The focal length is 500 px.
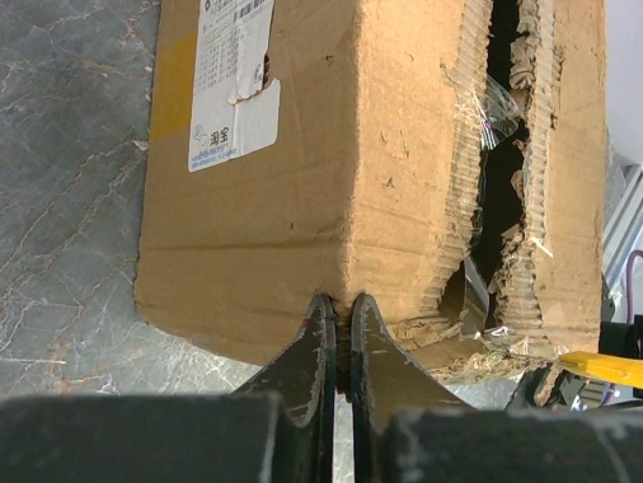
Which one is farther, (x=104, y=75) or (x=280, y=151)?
(x=104, y=75)

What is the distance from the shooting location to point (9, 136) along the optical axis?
0.780 ft

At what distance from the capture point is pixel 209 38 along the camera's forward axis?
21.1 cm

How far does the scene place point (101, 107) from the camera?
261 millimetres

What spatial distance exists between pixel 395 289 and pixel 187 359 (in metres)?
0.173

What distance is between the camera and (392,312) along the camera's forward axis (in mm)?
151

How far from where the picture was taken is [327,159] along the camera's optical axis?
0.139 meters

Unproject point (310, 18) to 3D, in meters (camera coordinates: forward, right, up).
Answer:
(0.150, -0.003, 0.067)

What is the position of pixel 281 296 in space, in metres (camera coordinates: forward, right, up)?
(0.153, -0.012, -0.017)

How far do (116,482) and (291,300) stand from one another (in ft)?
0.384

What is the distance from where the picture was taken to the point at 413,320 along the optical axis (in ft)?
0.524

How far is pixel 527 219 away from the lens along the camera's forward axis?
0.591 feet

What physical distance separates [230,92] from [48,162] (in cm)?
11.5

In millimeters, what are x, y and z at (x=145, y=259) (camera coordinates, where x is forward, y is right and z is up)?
(257, -88, -9)

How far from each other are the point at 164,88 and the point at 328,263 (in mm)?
167

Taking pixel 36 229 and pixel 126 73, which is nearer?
pixel 36 229

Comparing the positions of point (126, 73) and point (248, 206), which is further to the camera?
point (126, 73)

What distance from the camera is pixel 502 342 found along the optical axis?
173mm

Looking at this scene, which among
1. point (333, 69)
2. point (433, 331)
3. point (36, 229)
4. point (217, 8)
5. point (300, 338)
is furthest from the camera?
point (36, 229)

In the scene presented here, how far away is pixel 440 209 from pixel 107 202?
0.588 feet

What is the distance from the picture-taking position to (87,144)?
25.7 centimetres

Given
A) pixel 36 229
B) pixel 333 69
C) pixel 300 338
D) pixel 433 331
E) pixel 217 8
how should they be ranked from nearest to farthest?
pixel 300 338 → pixel 333 69 → pixel 433 331 → pixel 217 8 → pixel 36 229

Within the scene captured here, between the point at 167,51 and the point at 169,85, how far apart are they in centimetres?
2.3
